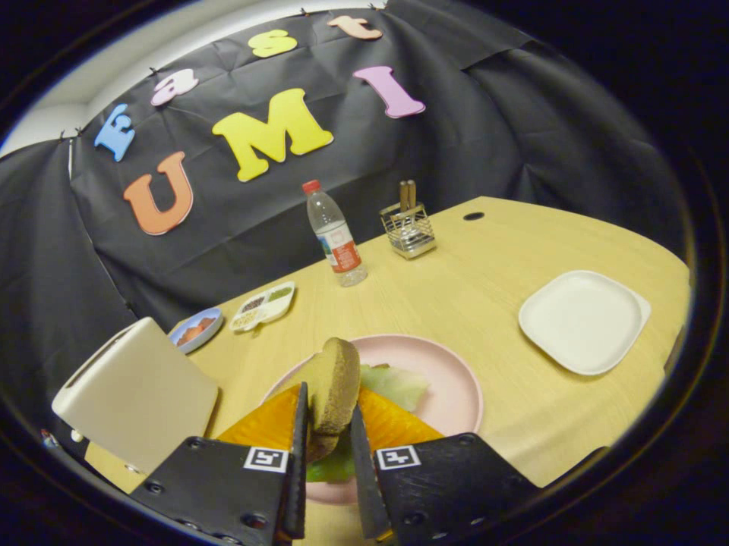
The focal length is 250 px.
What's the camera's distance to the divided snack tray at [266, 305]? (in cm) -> around 50.6 centimetres
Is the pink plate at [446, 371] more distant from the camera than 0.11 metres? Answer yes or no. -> yes
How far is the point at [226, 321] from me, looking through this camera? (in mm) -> around 546 millimetres
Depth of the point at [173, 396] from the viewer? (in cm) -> around 17.3 centimetres
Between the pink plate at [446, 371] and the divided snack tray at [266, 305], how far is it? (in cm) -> around 42.9 centimetres
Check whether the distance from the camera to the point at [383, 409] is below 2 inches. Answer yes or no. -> no
